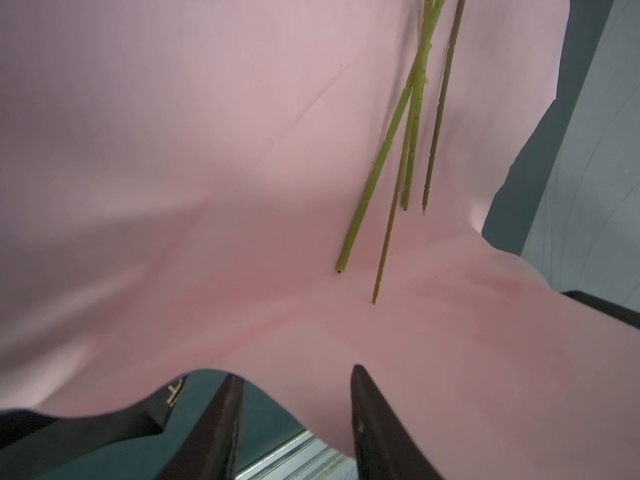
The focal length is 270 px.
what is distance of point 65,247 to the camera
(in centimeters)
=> 8.5 cm
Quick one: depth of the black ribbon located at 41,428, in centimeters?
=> 9.7 cm
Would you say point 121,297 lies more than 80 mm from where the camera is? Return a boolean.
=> true
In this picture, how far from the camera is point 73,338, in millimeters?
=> 95 mm
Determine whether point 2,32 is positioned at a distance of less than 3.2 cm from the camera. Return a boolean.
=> false
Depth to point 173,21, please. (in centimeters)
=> 8.4 cm
